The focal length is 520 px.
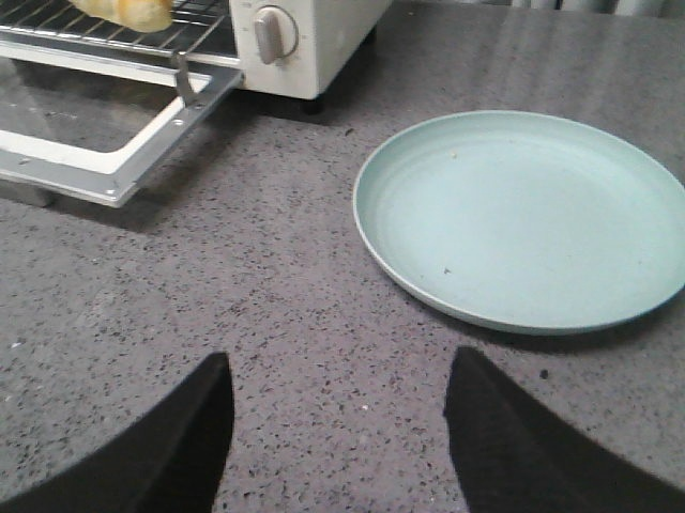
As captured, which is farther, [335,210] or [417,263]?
[335,210]

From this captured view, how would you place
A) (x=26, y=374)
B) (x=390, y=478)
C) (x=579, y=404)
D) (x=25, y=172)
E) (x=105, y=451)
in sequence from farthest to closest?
(x=25, y=172) → (x=26, y=374) → (x=579, y=404) → (x=390, y=478) → (x=105, y=451)

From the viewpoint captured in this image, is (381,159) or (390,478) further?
(381,159)

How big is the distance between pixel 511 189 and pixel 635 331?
125 millimetres

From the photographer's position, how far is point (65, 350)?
283 millimetres

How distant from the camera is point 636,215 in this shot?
0.335 m

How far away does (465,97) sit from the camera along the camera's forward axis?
463mm

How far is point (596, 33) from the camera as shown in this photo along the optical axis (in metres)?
0.549

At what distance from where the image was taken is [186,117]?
0.380 m

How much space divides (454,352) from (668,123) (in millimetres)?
293

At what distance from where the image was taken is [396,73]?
19.71 inches

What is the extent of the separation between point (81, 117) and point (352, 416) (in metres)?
0.360

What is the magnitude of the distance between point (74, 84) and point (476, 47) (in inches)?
15.39

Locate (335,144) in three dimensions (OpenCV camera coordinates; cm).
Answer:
(-0.9, -8.0, 41.6)

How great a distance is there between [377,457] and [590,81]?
39.8 centimetres

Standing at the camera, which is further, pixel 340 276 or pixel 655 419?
pixel 340 276

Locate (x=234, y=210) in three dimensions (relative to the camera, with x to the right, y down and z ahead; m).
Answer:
(-0.077, -0.024, 0.362)

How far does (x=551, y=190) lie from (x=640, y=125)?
12.6 centimetres

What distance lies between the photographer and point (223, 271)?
321mm

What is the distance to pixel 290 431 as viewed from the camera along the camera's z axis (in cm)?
24.7

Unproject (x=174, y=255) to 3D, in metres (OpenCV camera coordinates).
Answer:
(-0.108, 0.007, 0.332)

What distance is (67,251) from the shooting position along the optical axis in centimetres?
33.7

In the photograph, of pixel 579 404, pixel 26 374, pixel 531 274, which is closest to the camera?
pixel 579 404
